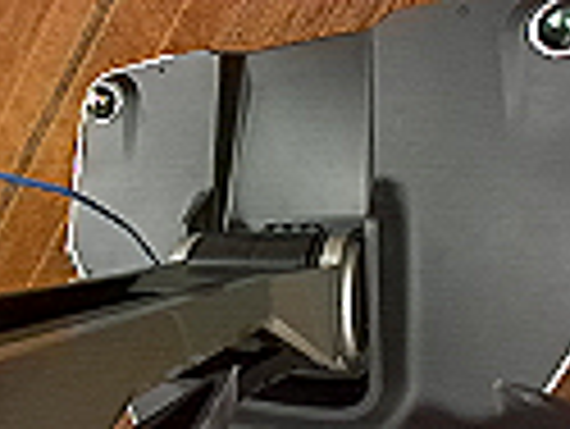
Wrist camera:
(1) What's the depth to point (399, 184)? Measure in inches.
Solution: The camera is 15.9 in from point (399, 184).
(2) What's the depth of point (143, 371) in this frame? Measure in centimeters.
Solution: Maybe 15.7 cm.
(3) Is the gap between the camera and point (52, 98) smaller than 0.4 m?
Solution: Nope
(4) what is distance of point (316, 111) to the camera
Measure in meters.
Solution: I'd say 0.491 m.
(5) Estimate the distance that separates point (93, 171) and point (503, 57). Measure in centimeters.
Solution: 51.3 cm
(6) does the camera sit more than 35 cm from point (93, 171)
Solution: Yep
